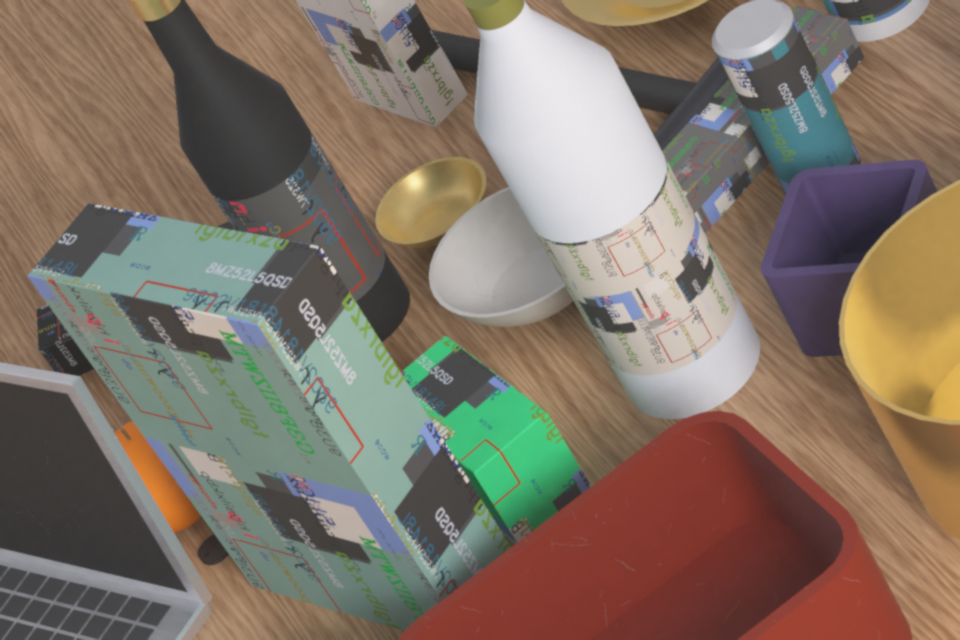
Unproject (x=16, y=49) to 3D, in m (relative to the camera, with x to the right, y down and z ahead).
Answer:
(-0.377, -0.220, 2.518)

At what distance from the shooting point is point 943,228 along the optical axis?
5.759 feet

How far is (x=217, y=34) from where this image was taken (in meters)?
2.40

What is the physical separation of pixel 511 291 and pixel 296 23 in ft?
1.42

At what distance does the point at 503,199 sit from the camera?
2045 mm

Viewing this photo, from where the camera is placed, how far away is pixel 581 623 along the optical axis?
1.77 m

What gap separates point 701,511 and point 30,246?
2.387 ft

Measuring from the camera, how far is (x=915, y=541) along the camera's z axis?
1726mm

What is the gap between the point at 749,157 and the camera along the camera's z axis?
6.550 ft

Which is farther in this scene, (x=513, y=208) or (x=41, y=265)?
(x=513, y=208)

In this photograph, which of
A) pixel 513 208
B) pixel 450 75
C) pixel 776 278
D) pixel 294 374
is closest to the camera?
pixel 294 374

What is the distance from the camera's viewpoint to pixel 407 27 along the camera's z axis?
215.2 centimetres

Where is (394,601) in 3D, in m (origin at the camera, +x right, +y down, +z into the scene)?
(-0.050, 0.166, 1.821)

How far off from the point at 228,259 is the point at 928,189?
43.1cm

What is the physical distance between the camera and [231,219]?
1.99 metres

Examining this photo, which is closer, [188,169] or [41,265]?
[41,265]

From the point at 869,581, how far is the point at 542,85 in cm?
33.1
